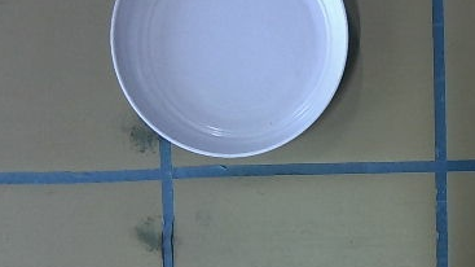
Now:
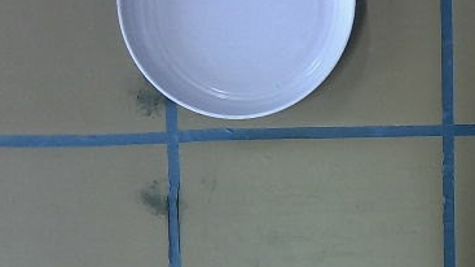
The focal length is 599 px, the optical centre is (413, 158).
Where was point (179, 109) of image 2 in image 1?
[173, 147]
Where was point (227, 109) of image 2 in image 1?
[220, 147]
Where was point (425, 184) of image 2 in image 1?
[418, 220]
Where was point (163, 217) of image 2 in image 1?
[158, 253]
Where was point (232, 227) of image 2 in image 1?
[226, 263]
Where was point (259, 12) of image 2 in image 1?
[252, 50]
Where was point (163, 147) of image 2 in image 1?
[158, 183]
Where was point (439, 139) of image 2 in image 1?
[431, 175]
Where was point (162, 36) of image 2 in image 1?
[156, 75]
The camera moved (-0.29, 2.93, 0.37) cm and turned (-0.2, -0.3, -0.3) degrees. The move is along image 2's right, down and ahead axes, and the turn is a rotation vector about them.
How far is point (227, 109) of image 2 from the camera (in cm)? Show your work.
In image 1: (220, 147)
Lens distortion: small
With the camera's turn undone = (220, 147) rotated by (0.2, 0.3, 0.3) degrees = (224, 144)
Parallax in y = 144 - 109 = 35 px
Pixels from centre = 144 - 158 = -14 px
Depth = (focal length * move down - pixels from centre * move ahead) / parallax = (599 * 2.93 - (-14) * 0.37) / 35 = (1755.07 - (-5.18)) / 35 = 1760.25 / 35 = 50.3 cm
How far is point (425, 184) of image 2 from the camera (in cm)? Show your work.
In image 1: (418, 220)
Lens distortion: small
With the camera's turn undone = (418, 220) rotated by (0.2, 0.3, 0.3) degrees = (421, 218)
Parallax in y = 218 - 184 = 34 px
Pixels from centre = 218 - 158 = 60 px
Depth = (focal length * move down - pixels from centre * move ahead) / parallax = (599 * 2.93 - 60 * 0.37) / 34 = (1755.07 - 22.2) / 34 = 1732.87 / 34 = 51.0 cm
